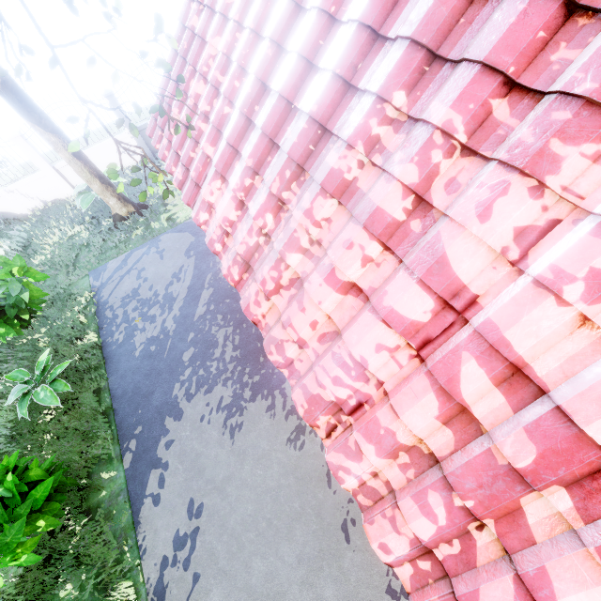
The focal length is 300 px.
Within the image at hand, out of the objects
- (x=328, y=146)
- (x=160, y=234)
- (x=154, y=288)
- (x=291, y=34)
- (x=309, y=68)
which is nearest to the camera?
(x=328, y=146)

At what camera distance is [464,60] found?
2021 millimetres

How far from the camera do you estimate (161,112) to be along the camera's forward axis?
369 centimetres

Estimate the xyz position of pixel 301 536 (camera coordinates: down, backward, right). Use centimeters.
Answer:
(399, -508, 2)

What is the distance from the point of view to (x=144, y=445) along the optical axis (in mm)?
6363

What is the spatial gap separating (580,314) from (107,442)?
8.00 meters

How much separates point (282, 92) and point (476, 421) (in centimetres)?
359

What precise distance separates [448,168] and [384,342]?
4.34 feet

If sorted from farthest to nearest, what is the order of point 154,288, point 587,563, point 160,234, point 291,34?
point 160,234
point 154,288
point 291,34
point 587,563

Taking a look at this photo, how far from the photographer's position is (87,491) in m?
5.99

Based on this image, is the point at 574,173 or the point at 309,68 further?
the point at 309,68

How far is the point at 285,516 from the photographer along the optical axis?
5.27 meters

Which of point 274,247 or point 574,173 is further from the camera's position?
point 274,247

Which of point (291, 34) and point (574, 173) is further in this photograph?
point (291, 34)

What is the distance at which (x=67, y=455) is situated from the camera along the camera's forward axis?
6277mm

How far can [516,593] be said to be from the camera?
1.68 metres

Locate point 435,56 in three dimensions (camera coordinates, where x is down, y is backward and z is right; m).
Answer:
(-1.80, -2.21, 0.99)

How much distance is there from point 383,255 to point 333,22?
242cm

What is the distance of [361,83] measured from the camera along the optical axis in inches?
105

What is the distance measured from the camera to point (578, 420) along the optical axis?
1.51 meters

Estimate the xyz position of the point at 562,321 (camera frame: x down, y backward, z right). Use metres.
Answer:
(0.11, -1.61, 1.40)

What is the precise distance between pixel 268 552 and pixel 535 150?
638 cm

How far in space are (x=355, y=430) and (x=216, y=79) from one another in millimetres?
5004
